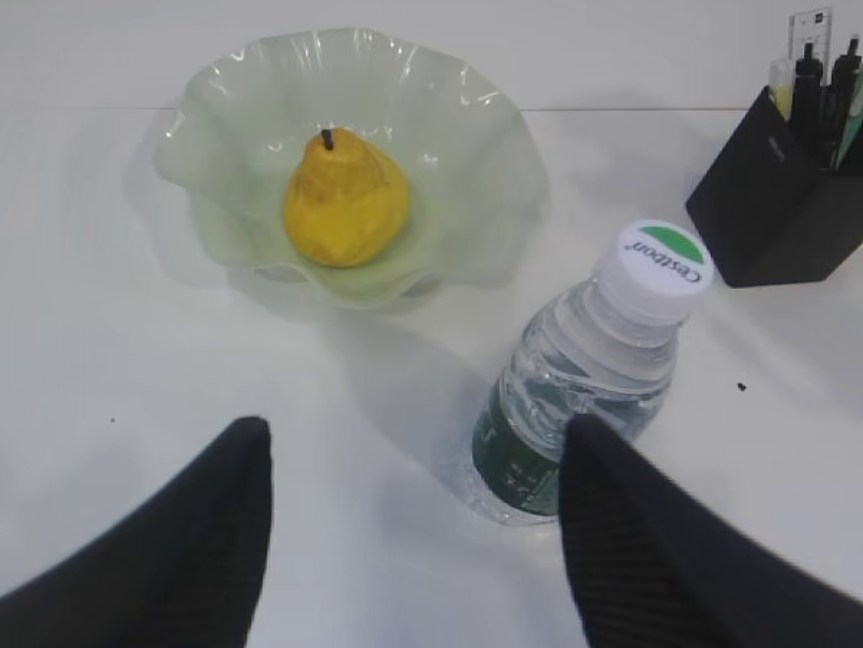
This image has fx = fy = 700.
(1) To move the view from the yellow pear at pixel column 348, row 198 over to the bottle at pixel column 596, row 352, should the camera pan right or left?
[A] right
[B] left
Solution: [A]
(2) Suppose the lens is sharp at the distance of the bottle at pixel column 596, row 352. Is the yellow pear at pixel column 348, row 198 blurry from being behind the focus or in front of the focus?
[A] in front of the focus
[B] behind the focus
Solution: [B]
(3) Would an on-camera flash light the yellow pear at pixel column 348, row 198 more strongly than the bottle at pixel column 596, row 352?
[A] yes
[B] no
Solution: [B]
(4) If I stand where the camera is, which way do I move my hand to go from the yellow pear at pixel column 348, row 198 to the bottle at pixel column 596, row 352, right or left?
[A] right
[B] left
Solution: [A]
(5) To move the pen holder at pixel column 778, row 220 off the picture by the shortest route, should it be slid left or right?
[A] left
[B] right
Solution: [B]
